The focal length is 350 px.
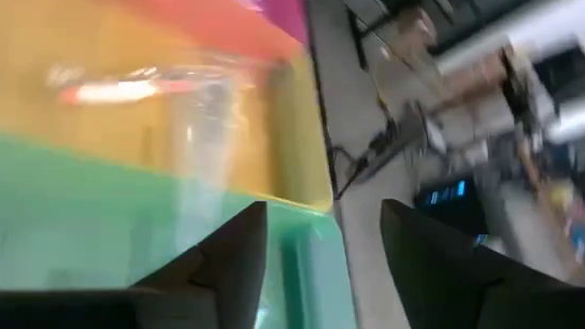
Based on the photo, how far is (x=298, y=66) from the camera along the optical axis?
36.9 cm

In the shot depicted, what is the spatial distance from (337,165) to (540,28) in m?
3.136

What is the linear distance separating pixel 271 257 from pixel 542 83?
11.722ft

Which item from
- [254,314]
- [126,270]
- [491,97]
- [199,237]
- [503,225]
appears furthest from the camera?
[491,97]

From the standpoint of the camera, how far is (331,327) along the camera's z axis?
271 millimetres

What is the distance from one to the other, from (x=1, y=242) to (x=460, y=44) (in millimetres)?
4837

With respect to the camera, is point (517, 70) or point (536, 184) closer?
point (536, 184)

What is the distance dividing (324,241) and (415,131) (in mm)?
1711

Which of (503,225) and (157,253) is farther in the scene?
(503,225)

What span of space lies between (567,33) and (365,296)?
350.6cm

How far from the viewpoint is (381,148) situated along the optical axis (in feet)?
6.035

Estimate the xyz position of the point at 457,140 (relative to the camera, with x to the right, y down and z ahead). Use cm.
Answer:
(169.2, -24.9, 352.7)

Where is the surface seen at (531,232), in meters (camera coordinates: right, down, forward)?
(1.830, 0.522, 2.633)

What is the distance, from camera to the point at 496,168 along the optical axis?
2.978m

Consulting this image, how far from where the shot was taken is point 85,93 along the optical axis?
0.233 meters

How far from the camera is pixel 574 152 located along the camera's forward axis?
2.885 meters

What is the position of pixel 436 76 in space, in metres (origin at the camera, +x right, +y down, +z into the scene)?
(1.879, -1.147, 4.478)

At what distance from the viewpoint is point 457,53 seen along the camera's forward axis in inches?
166.55

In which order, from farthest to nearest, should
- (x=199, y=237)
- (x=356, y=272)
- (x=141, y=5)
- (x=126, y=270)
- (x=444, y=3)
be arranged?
(x=444, y=3) → (x=356, y=272) → (x=141, y=5) → (x=199, y=237) → (x=126, y=270)

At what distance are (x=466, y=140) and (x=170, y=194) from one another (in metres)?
3.746

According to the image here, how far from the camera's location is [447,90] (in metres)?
4.271

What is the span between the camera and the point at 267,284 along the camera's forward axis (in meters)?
0.295

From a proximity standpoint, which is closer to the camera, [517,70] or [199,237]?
[199,237]
